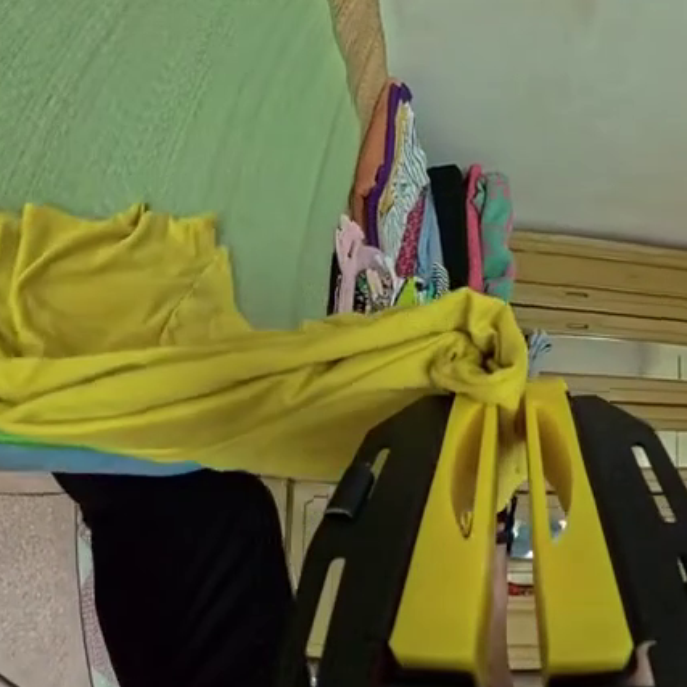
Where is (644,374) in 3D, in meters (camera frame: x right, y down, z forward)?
(1.262, 0.109, 1.625)

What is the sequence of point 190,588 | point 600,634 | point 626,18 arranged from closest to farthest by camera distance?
point 600,634
point 190,588
point 626,18

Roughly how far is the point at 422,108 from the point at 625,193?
0.863m

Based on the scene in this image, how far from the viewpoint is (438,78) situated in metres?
1.186

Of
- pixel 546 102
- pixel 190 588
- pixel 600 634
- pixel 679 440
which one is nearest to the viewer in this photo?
pixel 600 634

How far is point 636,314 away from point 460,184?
3.156 feet

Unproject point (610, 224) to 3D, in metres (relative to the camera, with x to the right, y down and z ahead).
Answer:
(1.123, -0.561, 1.716)

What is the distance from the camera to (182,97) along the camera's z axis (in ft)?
1.385

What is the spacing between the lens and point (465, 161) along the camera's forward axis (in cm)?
152.3

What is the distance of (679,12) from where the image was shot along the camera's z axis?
717 millimetres

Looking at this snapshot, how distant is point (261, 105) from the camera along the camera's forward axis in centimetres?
58.6

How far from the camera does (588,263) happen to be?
69.51 inches

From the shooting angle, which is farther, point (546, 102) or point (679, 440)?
point (679, 440)

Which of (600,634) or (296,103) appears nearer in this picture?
(600,634)

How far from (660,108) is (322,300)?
3.708 feet

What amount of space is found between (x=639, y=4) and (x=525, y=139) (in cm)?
62.1

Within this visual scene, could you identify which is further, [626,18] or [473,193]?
[473,193]

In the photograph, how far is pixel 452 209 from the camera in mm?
1469

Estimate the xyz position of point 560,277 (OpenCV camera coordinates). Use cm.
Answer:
(90.4, -30.2, 177.2)

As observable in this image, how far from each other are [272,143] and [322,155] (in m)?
0.218

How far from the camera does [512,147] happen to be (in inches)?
55.46

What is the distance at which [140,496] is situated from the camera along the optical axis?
1.308 feet

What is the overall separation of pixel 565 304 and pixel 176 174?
1.687 m
